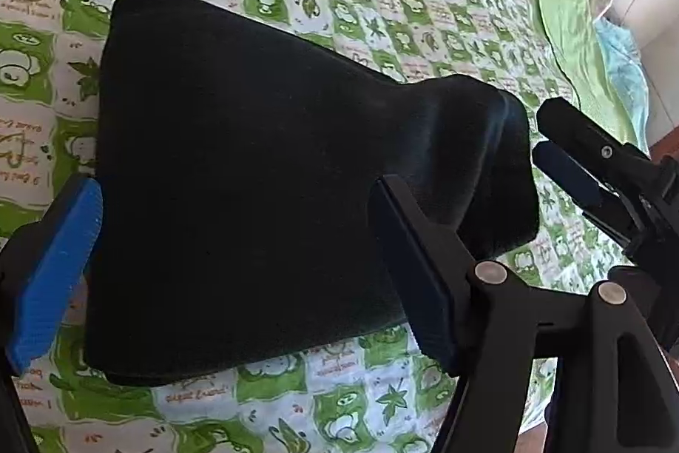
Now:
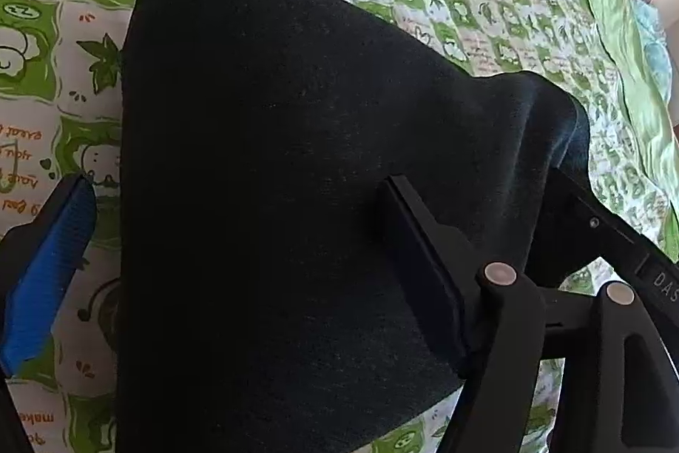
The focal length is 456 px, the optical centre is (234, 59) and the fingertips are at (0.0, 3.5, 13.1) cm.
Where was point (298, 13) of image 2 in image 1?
[242, 44]
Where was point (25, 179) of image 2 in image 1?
[29, 159]
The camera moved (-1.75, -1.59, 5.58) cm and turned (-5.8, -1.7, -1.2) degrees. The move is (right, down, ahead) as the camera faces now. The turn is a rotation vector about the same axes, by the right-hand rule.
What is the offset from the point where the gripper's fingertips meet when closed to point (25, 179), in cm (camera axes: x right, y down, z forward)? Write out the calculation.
In image 1: (29, 159)
Lens distortion: noticeable, but triangulation still works here
Corrected for the turn = (29, 159) rotated by (5.8, 1.7, 1.2) degrees = (47, 107)
Parallax in y = 107 - 179 = -72 px
Pixels from centre = 107 - 59 = 48 px
Depth = (focal length · move down - pixels from centre · move ahead) / parallax = (456 · (-1.59) - 48 · 5.58) / (-72) = (-725.04 - 267.84) / (-72) = -992.88 / (-72) = 13.8 cm
Right of the camera ≈ -7.0 cm
Down from the camera ≈ 4.0 cm
From the fingertips = (right, down, depth) - fingertips = (-7.0, 4.0, 13.8) - (0.0, 3.5, 13.1) = (-7.0, 0.5, 0.7) cm
Would the fingertips close on that exact spot? no
